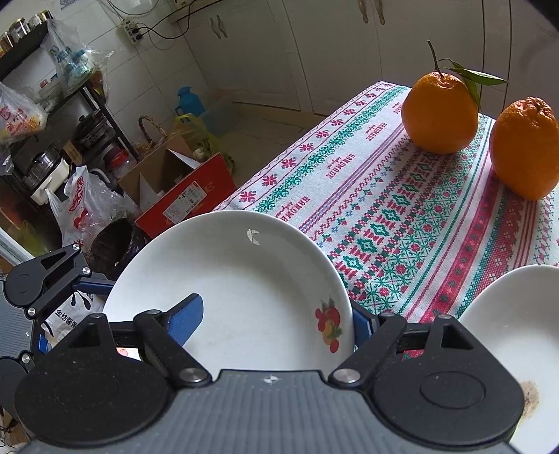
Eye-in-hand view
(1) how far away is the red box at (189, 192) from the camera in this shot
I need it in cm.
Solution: 69.6cm
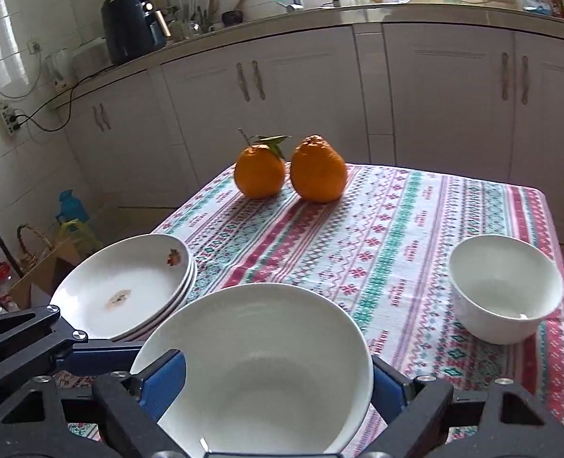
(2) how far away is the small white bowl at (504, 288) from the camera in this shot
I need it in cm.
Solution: 28.7cm
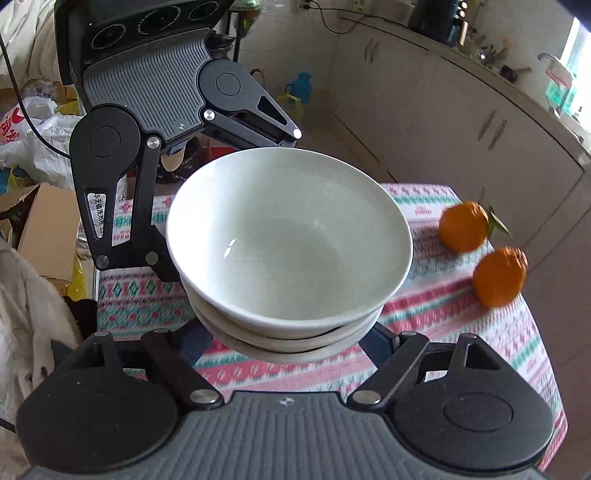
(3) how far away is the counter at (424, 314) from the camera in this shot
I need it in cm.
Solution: 29.2cm
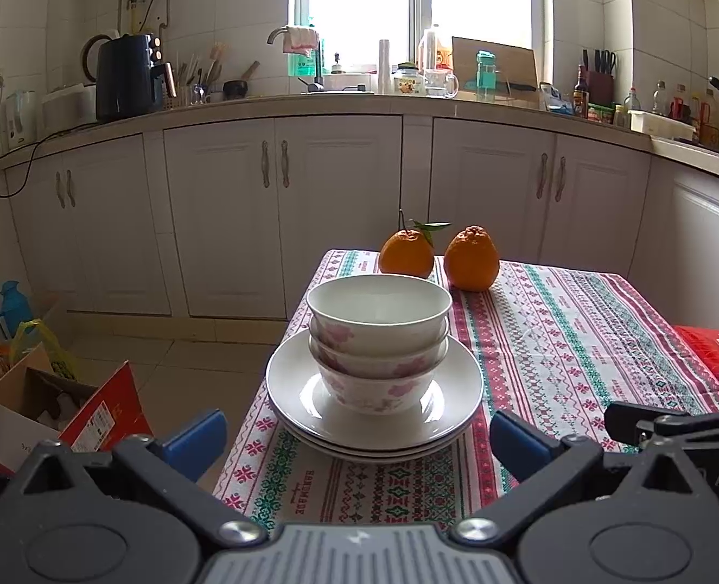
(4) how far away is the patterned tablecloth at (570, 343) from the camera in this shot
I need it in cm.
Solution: 45.3cm
